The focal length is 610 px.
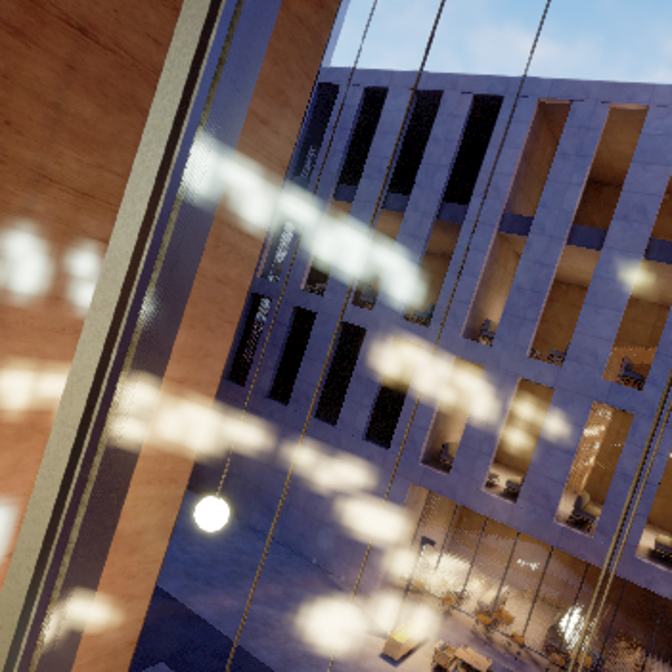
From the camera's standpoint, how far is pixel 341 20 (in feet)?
129

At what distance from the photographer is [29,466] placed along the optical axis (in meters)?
3.58

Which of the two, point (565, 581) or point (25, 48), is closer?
point (25, 48)

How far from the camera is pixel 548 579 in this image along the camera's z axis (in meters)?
23.0

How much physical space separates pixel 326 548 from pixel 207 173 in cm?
1962

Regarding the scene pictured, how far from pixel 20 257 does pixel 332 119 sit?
20.1 metres

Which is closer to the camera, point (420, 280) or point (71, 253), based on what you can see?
point (71, 253)

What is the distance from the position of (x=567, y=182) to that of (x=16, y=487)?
56.7 feet

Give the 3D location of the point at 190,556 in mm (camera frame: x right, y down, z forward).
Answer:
(-4181, 6262, 17240)

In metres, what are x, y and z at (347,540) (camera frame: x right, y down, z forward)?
(0.30, 6.44, 19.33)

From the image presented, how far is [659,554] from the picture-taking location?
17.1 metres

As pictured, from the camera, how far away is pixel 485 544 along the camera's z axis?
24.2m

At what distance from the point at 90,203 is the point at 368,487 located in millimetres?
16885

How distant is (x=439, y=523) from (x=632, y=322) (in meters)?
10.1

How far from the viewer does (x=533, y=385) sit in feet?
79.2

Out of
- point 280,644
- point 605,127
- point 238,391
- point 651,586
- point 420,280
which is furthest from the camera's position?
point 420,280

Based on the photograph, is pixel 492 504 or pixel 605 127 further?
pixel 605 127

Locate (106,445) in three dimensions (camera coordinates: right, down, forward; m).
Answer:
(-0.51, 0.24, 1.32)

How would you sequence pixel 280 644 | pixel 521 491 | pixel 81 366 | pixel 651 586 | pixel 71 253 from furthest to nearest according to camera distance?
pixel 521 491 > pixel 651 586 > pixel 280 644 > pixel 71 253 > pixel 81 366

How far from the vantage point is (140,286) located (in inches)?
50.3

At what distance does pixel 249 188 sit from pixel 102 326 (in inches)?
135

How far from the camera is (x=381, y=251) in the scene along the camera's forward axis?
2913 centimetres

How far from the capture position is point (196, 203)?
4.42 ft
